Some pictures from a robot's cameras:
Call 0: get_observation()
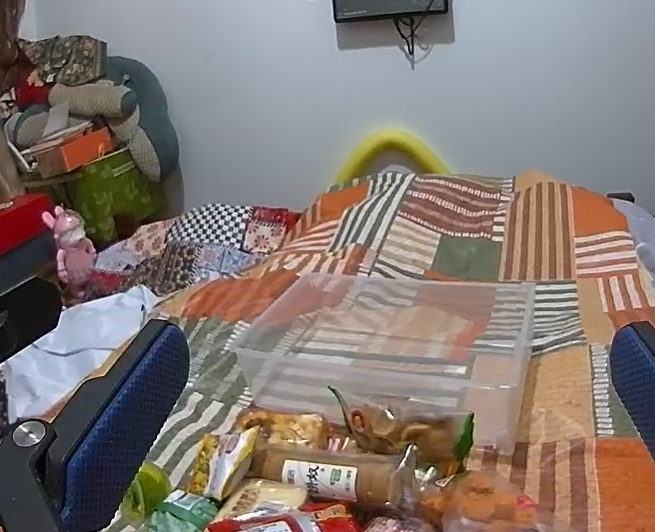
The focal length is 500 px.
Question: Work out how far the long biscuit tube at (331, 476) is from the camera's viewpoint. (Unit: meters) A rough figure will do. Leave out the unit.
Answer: 0.3

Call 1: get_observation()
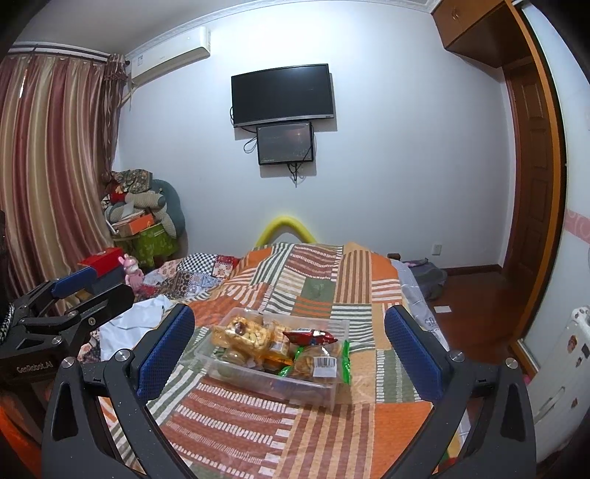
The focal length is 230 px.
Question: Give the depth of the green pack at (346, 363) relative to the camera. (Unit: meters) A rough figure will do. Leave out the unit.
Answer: 0.3

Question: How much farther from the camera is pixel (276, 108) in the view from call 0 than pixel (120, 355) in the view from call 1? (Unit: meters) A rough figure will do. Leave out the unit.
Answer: 1.8

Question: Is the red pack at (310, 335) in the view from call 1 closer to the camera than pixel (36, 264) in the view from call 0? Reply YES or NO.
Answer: YES

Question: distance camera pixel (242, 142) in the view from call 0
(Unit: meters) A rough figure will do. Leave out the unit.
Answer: 1.9

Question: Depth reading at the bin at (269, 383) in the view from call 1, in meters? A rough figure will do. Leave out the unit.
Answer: 0.3

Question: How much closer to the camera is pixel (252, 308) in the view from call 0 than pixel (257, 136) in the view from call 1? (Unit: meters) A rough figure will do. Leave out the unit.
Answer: 0.8

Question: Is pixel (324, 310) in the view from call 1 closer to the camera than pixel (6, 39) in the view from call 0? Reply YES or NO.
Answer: YES

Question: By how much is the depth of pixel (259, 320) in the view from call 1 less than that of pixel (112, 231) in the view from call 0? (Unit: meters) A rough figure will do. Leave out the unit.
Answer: 1.3

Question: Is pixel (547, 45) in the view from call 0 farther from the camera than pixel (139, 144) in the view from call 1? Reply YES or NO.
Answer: NO

